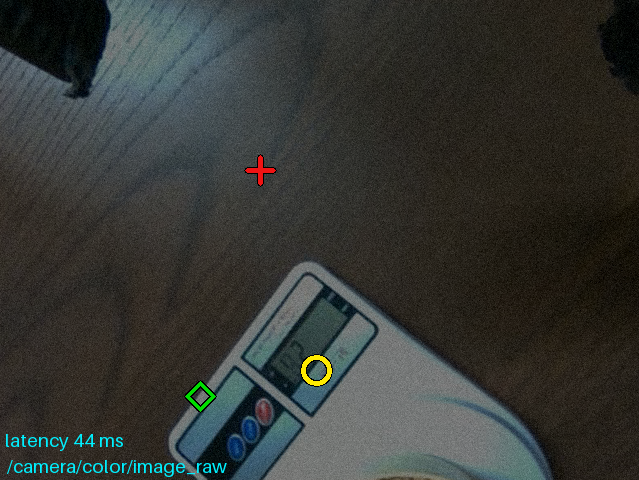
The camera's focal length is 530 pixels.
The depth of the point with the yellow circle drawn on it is 310 millimetres.
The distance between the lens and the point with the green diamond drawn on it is 327 millimetres.
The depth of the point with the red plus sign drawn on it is 323 millimetres.
